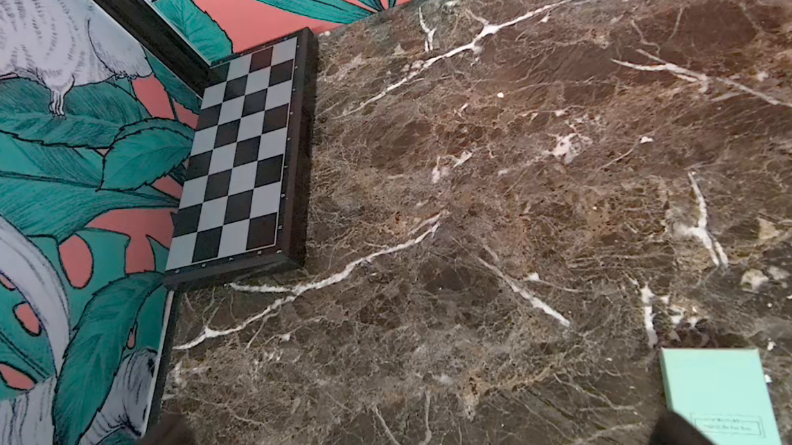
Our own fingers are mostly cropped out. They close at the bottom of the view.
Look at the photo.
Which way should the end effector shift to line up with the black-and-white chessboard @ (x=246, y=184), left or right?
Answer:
left
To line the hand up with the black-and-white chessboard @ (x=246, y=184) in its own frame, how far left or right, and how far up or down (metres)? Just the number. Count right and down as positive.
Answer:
(-0.176, 0.139)
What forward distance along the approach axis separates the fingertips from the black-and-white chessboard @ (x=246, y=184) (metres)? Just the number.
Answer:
0.364
